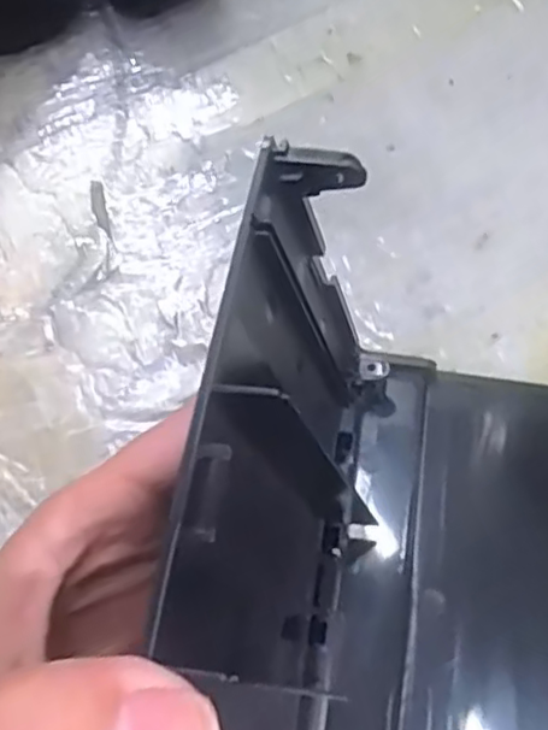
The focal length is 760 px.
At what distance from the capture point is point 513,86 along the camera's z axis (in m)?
0.35

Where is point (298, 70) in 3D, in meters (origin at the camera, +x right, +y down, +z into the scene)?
(0.011, -0.139, 0.346)

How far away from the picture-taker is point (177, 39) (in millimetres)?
356

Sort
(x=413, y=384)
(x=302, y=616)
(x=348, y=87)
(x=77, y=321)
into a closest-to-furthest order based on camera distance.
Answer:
1. (x=302, y=616)
2. (x=413, y=384)
3. (x=77, y=321)
4. (x=348, y=87)

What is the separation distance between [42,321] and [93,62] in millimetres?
137

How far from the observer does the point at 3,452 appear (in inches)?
11.19

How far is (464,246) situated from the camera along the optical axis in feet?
1.02

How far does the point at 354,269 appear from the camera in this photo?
307 millimetres

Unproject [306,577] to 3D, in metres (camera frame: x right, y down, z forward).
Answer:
(0.010, 0.062, 0.232)

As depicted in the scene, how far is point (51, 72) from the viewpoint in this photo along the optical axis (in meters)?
0.35

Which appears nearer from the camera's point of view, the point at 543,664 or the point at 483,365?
the point at 543,664

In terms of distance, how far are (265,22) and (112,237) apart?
0.14 meters

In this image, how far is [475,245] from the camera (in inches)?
12.22

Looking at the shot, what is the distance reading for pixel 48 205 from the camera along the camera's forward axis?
327 millimetres

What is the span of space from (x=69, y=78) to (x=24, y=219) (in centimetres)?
7.9

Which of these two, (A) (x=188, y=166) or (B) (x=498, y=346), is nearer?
(B) (x=498, y=346)

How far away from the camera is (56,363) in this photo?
0.973ft

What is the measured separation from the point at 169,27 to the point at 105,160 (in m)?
0.08

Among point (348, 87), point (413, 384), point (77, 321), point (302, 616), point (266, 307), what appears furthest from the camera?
point (348, 87)

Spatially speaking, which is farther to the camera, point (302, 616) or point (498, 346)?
point (498, 346)

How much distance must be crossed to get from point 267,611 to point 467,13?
29.8 centimetres

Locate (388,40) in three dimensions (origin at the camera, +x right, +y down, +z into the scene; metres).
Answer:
(0.056, -0.160, 0.356)

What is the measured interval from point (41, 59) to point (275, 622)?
28.5 cm
